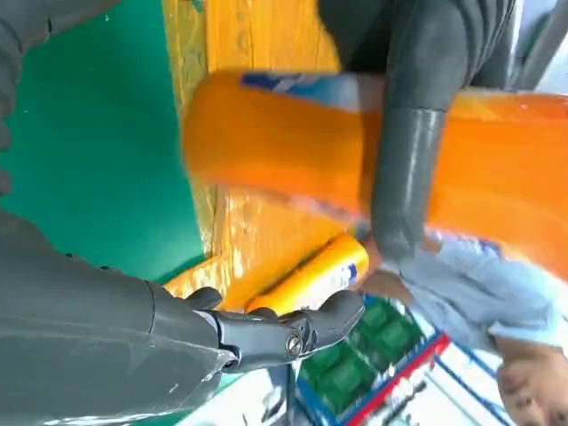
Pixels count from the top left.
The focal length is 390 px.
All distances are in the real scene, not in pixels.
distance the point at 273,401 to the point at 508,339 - 63.0 cm.
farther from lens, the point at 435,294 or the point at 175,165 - The point at 435,294.
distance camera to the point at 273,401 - 107.5 cm.
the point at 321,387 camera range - 222.9 cm.
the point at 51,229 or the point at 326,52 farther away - The point at 326,52.
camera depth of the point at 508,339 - 76.9 cm.
